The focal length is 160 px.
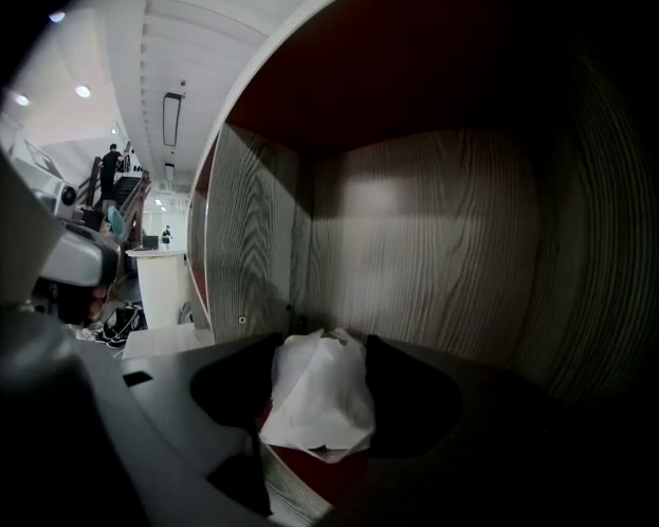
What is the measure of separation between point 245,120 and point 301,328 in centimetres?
27.0

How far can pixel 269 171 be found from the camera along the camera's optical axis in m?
0.158

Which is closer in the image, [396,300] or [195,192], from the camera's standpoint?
[396,300]

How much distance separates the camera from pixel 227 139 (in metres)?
0.116

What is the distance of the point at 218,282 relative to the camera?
0.137 meters

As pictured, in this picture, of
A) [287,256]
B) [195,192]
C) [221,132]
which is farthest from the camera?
[195,192]

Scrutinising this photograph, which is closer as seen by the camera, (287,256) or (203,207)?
(287,256)

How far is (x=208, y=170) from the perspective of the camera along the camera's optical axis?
218mm

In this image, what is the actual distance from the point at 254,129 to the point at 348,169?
4.56 inches

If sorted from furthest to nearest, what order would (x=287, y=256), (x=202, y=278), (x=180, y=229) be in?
(x=180, y=229) → (x=202, y=278) → (x=287, y=256)

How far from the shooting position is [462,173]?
0.332ft

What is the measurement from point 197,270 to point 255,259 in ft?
0.997

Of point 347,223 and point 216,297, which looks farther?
point 347,223

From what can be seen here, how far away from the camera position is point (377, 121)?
114 mm

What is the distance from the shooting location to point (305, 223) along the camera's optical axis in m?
0.211

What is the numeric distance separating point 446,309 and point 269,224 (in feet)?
0.650

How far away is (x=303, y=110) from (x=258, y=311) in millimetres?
213

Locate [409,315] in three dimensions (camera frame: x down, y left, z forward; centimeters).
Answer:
(5.1, -7.8, 14.2)

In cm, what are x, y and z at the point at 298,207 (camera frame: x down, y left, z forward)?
(-7.2, 4.0, 19.9)

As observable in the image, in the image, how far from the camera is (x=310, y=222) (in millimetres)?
218

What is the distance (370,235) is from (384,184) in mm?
55

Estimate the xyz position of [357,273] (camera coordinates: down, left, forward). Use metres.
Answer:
(0.011, -0.031, 0.178)

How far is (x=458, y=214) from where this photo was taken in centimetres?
10.9
